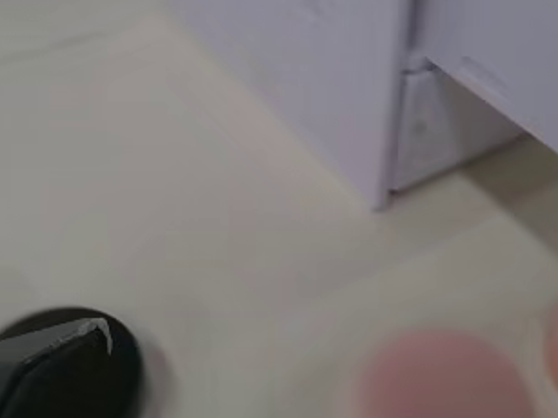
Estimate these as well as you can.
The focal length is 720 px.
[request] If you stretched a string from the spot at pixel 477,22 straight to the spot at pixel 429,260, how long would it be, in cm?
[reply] About 9.7cm apart.
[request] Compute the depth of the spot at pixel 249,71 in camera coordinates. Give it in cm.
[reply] Roughly 35.3cm from the viewpoint.
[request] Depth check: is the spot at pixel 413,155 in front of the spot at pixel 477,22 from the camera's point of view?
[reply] No
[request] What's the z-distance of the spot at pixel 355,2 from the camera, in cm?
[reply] The camera is 25.8cm from the spot at pixel 355,2.
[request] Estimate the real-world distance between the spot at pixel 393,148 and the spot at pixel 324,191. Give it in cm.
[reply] About 4.5cm apart.
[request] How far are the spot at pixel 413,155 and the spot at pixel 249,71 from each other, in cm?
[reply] approx 10.1cm
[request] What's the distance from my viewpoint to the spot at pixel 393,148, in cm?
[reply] The depth is 28.3cm.
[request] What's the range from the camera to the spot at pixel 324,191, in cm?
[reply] About 31.6cm.
